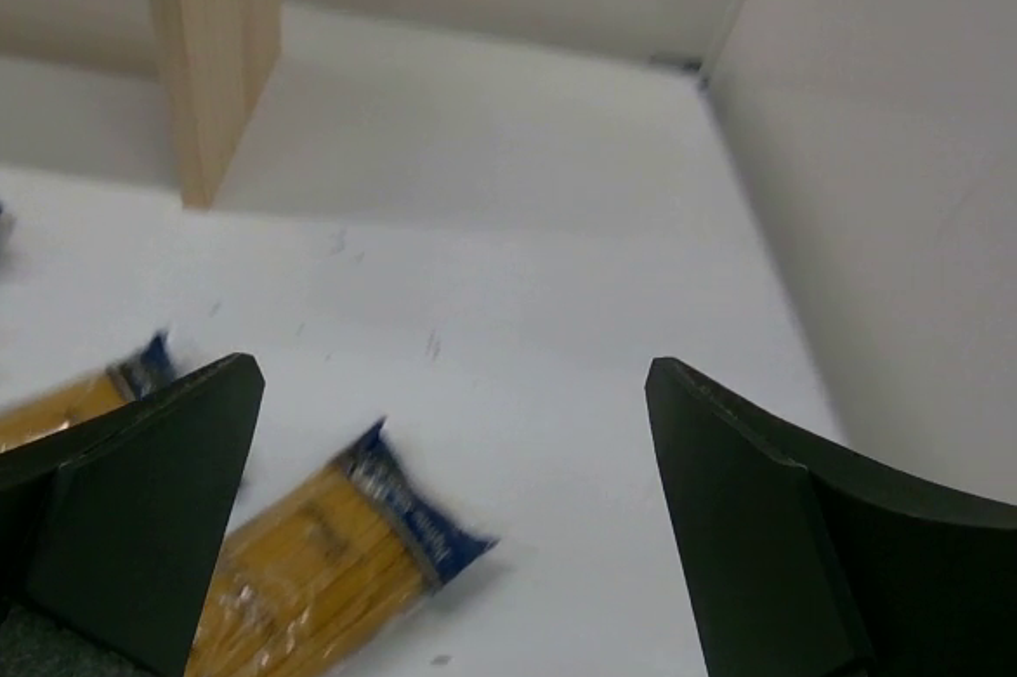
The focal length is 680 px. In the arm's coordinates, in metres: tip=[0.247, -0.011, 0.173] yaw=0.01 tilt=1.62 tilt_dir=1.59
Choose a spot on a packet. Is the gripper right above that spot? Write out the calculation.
Packet: at (347, 551)
Spot straight below the gripper: (402, 602)
Gap right in the image ≈ -0.023 m
Gap up in the image ≈ 0.015 m
Image right, in the arm's axes = (cos(yaw), sin(yaw)) = (cos(0.01), sin(0.01)) = (1.000, 0.010)
Image up, in the arm's axes = (-sin(yaw), cos(yaw)) = (-0.010, 1.000)
Move = gap right · image right + gap up · image up = -0.023 · (1.000, 0.010) + 0.015 · (-0.010, 1.000) = (-0.023, 0.015) m
Goal = tip + move = (0.247, -0.011) + (-0.023, 0.015) = (0.224, 0.004) m
Distance to move = √((-0.023)² + 0.015²) = 0.027 m
Lined up (within 0.02 m)? 0.027 ≥ 0.02, so no
